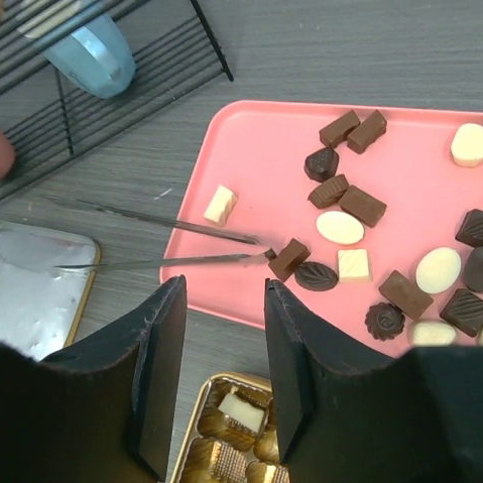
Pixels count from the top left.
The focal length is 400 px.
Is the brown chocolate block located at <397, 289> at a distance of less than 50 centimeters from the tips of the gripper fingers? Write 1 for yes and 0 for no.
1
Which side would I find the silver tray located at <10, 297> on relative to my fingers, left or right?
left
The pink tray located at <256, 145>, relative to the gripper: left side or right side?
right
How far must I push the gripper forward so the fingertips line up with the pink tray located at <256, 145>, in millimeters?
~249 millimeters
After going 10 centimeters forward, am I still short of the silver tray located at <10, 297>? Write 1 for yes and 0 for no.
1
